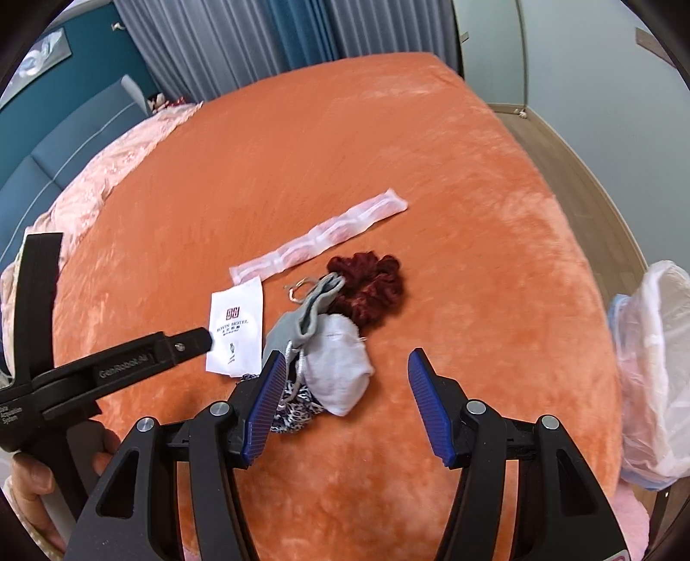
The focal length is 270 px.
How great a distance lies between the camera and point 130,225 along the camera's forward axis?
20.18 inches

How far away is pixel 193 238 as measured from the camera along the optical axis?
37.5 centimetres

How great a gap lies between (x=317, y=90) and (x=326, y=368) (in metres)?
0.868

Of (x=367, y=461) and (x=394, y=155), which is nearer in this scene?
(x=367, y=461)

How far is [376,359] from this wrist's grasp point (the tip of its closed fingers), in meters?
0.089

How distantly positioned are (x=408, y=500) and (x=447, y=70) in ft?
3.637

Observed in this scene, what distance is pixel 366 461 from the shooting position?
16.8 centimetres

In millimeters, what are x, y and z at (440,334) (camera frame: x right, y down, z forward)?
(79, 37, 211)

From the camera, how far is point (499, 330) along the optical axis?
19.8 cm

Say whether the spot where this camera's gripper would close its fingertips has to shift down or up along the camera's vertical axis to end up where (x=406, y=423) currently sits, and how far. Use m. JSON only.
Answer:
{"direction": "down", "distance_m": 0.063}

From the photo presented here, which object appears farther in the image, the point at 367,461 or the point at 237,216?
the point at 237,216

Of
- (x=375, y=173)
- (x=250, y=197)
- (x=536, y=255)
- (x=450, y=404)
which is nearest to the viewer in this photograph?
(x=450, y=404)

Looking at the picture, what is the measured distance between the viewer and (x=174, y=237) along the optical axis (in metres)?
0.397

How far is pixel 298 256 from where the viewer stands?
28.9cm

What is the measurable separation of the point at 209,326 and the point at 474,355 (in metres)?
0.262

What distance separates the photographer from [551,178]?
3.050 ft

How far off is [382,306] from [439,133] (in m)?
0.349

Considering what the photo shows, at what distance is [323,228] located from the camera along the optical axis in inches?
11.93

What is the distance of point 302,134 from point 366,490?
1.914ft

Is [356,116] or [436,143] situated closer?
[436,143]

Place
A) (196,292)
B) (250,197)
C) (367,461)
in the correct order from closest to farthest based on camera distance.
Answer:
(367,461) → (196,292) → (250,197)

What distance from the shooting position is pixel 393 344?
217 mm

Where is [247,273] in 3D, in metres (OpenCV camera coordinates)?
(-0.112, -0.019, 0.291)

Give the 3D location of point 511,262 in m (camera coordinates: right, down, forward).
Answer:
(0.164, -0.028, 0.230)

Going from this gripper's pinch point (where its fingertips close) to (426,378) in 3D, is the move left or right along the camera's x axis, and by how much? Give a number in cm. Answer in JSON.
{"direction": "right", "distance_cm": 3.0}

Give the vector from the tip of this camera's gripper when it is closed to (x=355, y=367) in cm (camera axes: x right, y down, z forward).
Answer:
(0.5, 1.5, 4.3)

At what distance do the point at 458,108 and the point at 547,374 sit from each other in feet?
1.746
